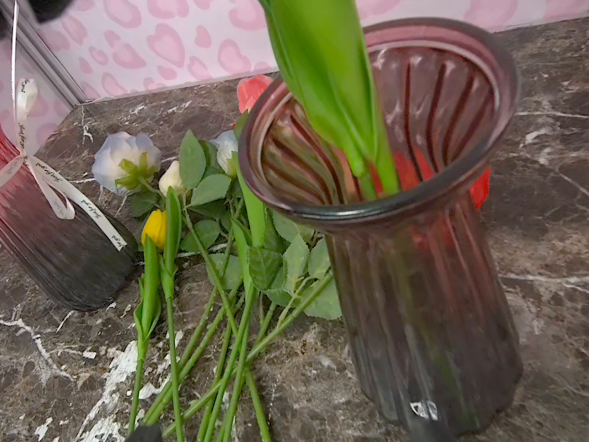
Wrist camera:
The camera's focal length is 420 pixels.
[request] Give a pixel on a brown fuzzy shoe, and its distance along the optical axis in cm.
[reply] not found
